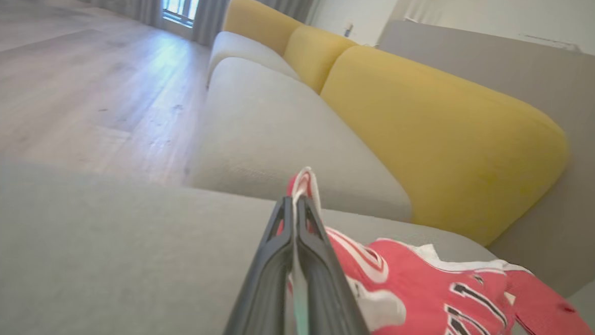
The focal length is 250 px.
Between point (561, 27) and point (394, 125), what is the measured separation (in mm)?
857

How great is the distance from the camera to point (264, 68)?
1.264m

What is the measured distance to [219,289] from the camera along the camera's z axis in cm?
19.8

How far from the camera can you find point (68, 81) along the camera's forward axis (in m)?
1.123

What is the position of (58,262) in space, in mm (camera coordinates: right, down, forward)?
(-175, 70, 166)

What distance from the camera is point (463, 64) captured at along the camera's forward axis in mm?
1068

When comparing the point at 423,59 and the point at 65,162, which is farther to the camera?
the point at 423,59

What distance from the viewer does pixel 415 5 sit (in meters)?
1.573

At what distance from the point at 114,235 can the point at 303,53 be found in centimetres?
200.9

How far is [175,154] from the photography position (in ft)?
3.266

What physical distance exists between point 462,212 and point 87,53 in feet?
6.889

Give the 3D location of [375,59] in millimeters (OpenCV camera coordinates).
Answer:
(350, -485, 1146)

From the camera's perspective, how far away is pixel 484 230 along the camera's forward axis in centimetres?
70.5

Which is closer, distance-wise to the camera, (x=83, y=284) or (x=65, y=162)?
(x=83, y=284)

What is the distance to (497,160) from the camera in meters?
0.585

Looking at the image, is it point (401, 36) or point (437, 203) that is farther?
point (401, 36)

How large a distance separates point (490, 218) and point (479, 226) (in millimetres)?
37

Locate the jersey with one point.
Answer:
[450,300]
